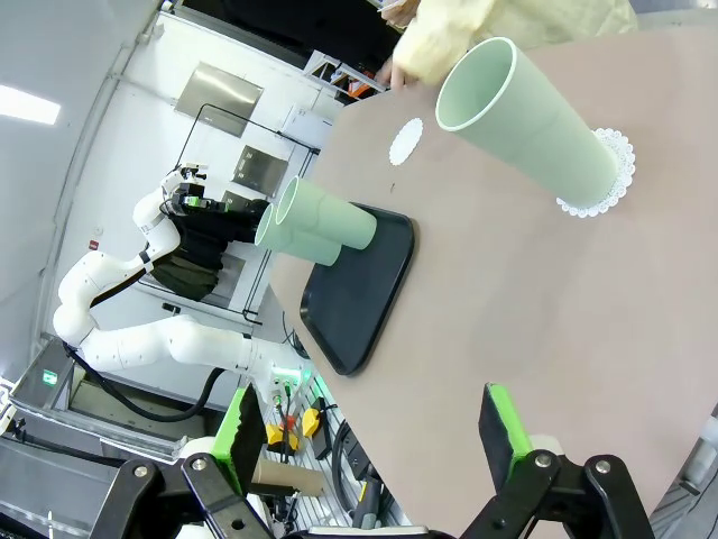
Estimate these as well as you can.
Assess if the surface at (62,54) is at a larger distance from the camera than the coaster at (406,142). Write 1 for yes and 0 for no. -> 1
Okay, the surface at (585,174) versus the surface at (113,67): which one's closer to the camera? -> The surface at (585,174)
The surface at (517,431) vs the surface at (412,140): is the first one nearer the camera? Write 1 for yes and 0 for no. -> 1
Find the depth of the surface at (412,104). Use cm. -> 73.5cm
